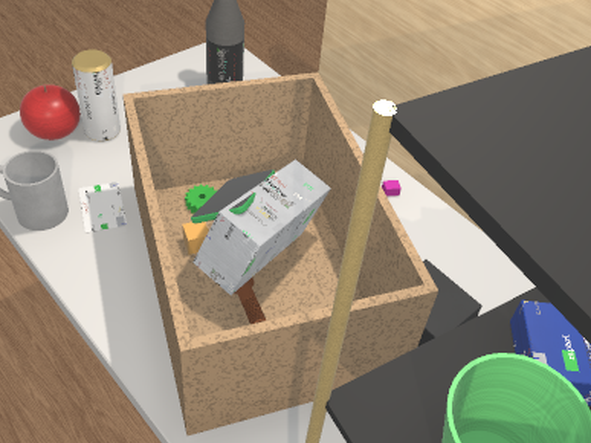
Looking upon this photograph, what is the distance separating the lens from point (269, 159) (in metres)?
0.995

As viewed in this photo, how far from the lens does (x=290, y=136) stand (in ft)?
3.195

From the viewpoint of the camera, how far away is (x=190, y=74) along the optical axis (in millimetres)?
1168

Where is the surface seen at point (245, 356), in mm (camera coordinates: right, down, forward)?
(-48, 129, 654)

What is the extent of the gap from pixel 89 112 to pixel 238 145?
8.98 inches

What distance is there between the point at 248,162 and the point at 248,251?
25.3cm

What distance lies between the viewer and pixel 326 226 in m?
0.950

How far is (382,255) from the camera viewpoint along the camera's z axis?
0.779 meters

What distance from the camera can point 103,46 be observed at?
2511 millimetres

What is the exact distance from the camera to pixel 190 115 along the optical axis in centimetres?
89.0

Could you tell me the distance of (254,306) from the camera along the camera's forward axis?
823 millimetres

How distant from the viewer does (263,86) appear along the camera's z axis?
891 mm

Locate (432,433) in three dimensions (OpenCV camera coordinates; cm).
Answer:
(9.6, 14.7, 47.1)

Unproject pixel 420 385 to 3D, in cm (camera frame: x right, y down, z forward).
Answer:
(9.2, 12.0, 49.4)
